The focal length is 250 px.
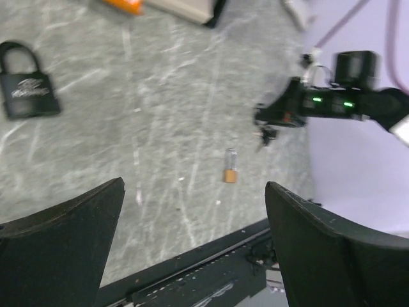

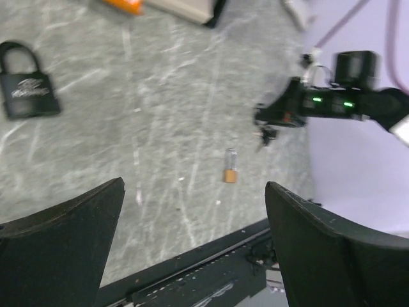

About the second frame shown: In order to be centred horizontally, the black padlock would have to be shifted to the right.
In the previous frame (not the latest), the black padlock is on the left.
